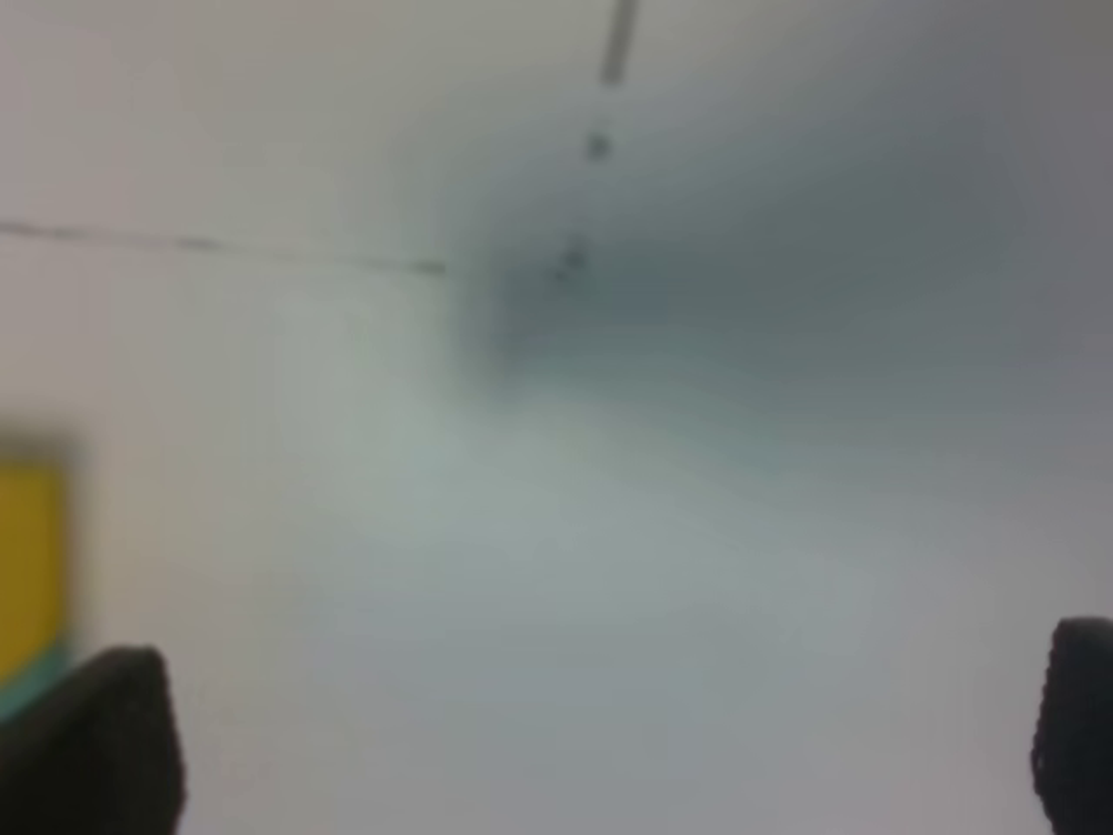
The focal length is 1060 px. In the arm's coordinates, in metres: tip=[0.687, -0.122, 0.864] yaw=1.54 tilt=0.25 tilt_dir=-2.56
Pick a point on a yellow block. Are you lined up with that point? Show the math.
Yellow block: pixel (30, 550)
Spot straight below the gripper: (627, 475)
Error right in the picture ≈ -0.124 m
Error up in the picture ≈ -0.019 m
Picture right, in the arm's axes = (cos(yaw), sin(yaw)) = (cos(1.54), sin(1.54)) = (0.031, 1.000)
Picture up, in the arm's axes = (-sin(yaw), cos(yaw)) = (-1.000, 0.031)
Move = error right * picture right + error up * picture up = -0.124 * (0.031, 1.000) + (-0.019) * (-1.000, 0.031) = (0.015, -0.125) m
Goal = tip + move = (0.687, -0.122) + (0.015, -0.125) = (0.702, -0.247) m
Distance to move = sqrt(0.015^2 + (-0.125)^2) = 0.126 m
Lined up (within 0.02 m)? 0.126 >= 0.02, so no
